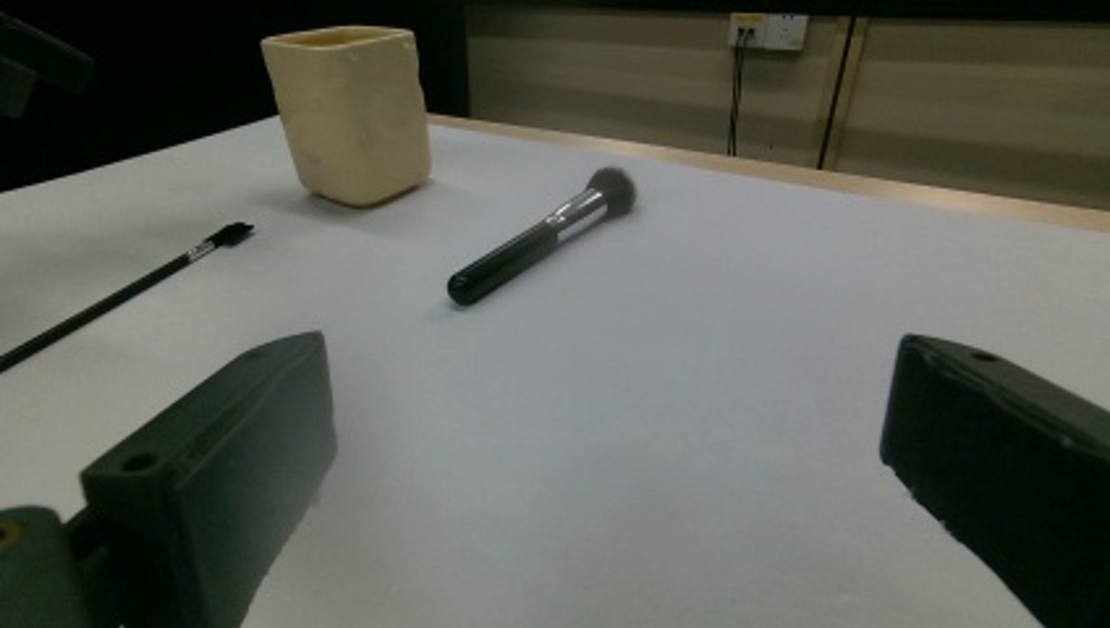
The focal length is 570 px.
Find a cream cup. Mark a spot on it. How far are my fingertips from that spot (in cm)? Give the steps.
Where the fingertips would meet: at (598, 346), depth ≈ 11.2 cm
Cream cup: at (349, 116), depth ≈ 36.9 cm
Forward = object depth - fingertip depth = 36.9 - 11.2 = 25.7 cm
Right of the fingertips ≈ -14.2 cm
Down from the fingertips ≈ -13.4 cm
Total distance = √(forward² + right² + down²) = √(25.7² + (-14.2)² + (-13.4)²) = 32.3 cm
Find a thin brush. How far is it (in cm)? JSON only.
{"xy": [126, 291], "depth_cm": 31.8}
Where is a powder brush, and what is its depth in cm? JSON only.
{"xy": [543, 239], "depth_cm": 33.1}
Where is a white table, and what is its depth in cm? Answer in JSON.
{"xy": [734, 393], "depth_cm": 23.6}
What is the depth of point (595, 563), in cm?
17.5
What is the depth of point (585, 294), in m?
0.30
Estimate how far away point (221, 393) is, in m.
0.07
